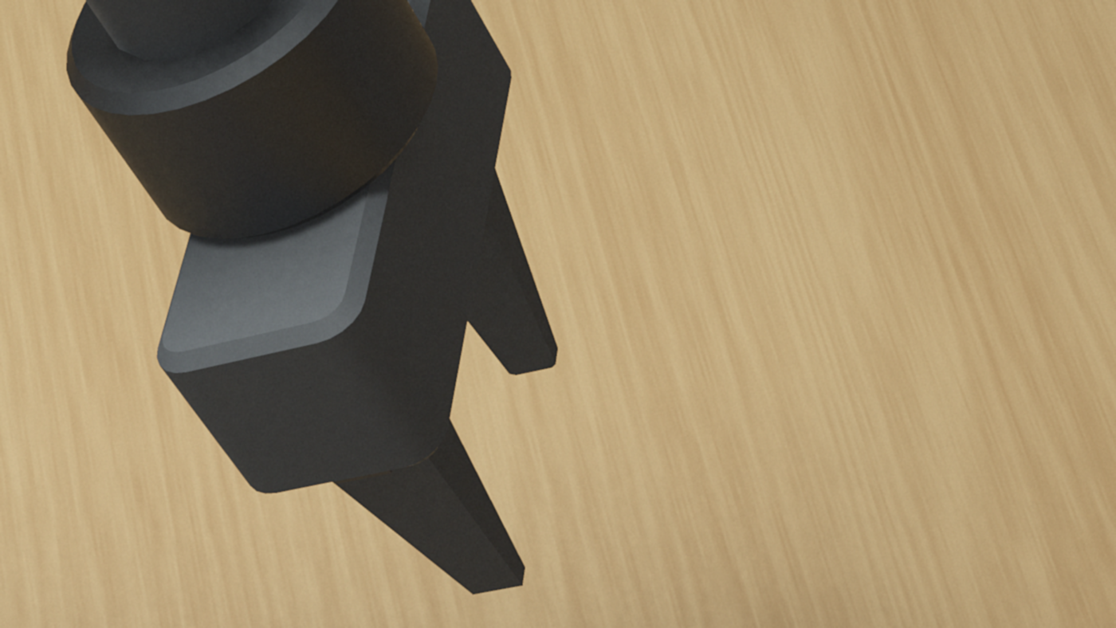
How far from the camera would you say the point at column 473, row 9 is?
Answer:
61.7 cm
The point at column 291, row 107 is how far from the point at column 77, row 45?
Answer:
5.1 cm
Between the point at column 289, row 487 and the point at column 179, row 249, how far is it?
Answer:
41.5 cm
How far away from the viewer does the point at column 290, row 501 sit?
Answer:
91.4 cm
